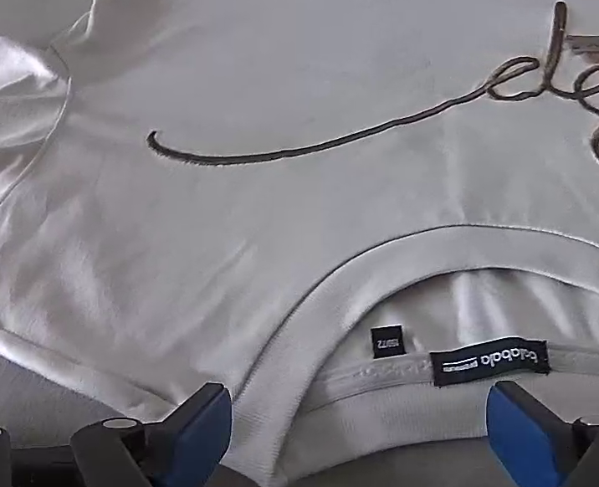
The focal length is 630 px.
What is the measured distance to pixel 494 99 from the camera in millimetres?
251

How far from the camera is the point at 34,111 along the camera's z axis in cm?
26.7

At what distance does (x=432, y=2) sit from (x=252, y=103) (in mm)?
128

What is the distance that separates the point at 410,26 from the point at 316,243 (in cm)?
15.4

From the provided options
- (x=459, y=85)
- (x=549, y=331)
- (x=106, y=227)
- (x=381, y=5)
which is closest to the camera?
(x=549, y=331)

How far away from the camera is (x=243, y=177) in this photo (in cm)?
22.9

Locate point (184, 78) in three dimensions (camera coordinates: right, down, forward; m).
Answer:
(-0.055, -0.077, 0.282)

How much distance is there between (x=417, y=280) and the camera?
0.610 ft

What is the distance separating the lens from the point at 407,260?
192 millimetres

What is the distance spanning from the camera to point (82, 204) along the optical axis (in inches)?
8.76

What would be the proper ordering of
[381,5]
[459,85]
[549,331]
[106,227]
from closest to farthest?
1. [549,331]
2. [106,227]
3. [459,85]
4. [381,5]

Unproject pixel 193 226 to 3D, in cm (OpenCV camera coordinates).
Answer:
(-3.7, -0.6, 21.3)

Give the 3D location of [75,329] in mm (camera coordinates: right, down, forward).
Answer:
(-71, 27, 186)

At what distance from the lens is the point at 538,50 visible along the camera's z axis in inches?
10.90

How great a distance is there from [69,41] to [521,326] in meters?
0.277

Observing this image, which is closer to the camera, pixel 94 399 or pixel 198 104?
pixel 94 399

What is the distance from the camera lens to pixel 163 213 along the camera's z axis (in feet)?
0.716

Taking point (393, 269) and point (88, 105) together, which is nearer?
point (393, 269)

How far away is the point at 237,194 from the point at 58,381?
0.299ft

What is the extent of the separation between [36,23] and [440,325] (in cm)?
31.9

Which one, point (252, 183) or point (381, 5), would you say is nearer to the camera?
point (252, 183)

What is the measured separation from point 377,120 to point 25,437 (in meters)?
0.176

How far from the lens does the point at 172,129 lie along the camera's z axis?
0.831ft
